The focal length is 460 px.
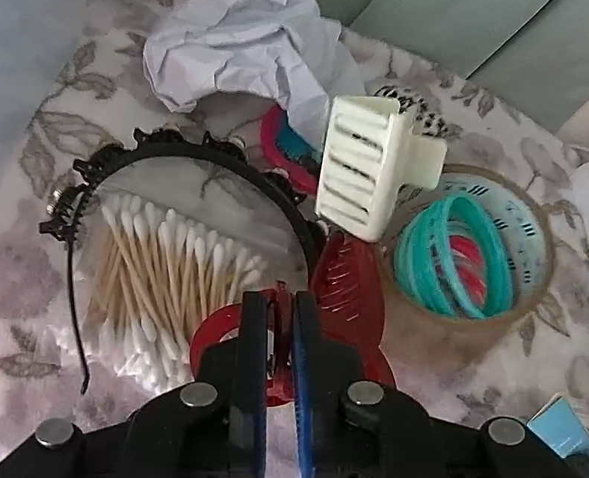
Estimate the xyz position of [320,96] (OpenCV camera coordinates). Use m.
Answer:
(0.013, -0.070, 0.218)

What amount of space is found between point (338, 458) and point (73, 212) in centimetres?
14.6

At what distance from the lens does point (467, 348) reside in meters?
0.180

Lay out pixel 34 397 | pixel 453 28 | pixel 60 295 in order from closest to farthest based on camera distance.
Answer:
pixel 34 397
pixel 60 295
pixel 453 28

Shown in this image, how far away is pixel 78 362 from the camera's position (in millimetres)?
169

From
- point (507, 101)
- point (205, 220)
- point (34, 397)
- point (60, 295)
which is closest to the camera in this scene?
point (34, 397)

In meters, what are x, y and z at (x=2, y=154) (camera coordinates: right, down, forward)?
(-0.141, -0.037, 0.186)

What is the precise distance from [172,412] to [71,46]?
0.772 feet

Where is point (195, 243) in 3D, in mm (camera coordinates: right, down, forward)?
(-41, 2, 189)

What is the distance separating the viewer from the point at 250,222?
22.7cm

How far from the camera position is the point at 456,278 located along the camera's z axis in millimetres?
170

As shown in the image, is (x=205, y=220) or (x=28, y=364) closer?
(x=28, y=364)

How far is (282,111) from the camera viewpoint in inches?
10.30

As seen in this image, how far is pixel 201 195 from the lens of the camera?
0.224 meters

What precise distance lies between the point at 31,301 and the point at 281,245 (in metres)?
0.121

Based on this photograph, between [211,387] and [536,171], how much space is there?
1.135 feet

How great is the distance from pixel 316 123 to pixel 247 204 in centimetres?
5.5

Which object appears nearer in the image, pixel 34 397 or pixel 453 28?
pixel 34 397

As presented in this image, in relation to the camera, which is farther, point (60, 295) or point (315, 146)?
point (315, 146)

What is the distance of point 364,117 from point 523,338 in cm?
18.3

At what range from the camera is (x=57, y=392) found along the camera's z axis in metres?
0.160

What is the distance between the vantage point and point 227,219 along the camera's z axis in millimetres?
223

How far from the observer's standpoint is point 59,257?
0.186 meters
